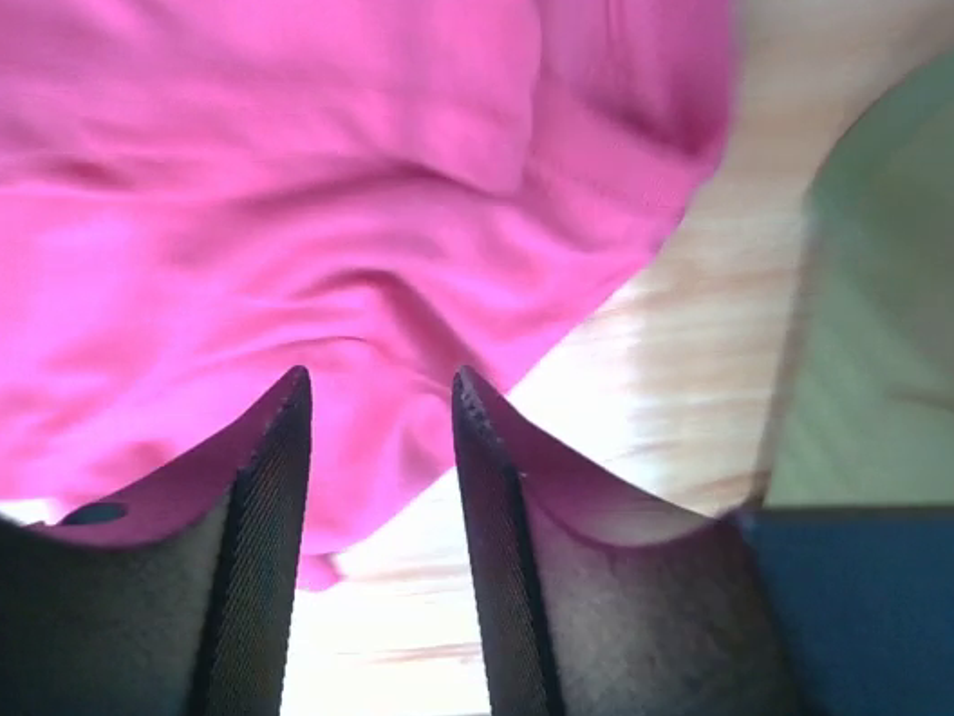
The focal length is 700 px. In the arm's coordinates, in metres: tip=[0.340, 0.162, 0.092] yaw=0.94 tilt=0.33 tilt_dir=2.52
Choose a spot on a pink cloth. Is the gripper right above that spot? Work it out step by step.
Pink cloth: pixel (181, 129)
Where the gripper would land: (385, 231)
Offset right in the picture ≈ -0.057 m
Offset up in the picture ≈ 0.033 m
Picture right, in the arm's axes = (cos(yaw), sin(yaw)) = (cos(0.94), sin(0.94)) = (0.590, 0.808)
Picture up, in the arm's axes = (-sin(yaw), cos(yaw)) = (-0.808, 0.590)
Move = offset right × picture right + offset up × picture up = -0.057 × (0.590, 0.808) + 0.033 × (-0.808, 0.590) = (-0.060, -0.027) m
Target = tip + move = (0.340, 0.162) + (-0.060, -0.027) = (0.280, 0.135) m
Distance to move = √((-0.060)² + (-0.027)²) = 0.066 m
Lined up (within 0.02 m)? 0.066 ≥ 0.02, so no
